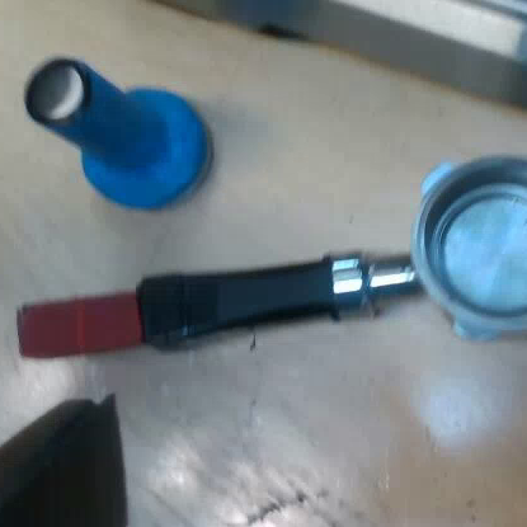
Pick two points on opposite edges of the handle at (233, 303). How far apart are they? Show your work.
Physical size ≈ 6.8 cm
Opposite edges: (141, 314), (333, 293)
Apparent size = √((333 - 141)² + (314 - 293)²) = 193 px
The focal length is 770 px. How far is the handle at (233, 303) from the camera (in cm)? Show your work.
Distance = focal length × physical size / apparent size = 770 × 6.8 / 193 = 27.1 cm
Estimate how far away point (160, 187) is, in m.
0.30
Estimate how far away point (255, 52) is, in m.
0.32
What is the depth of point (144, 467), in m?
0.29
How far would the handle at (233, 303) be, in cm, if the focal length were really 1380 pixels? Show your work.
Distance = focal length × physical size / apparent size = 1380 × 6.8 / 193 = 48.6 cm
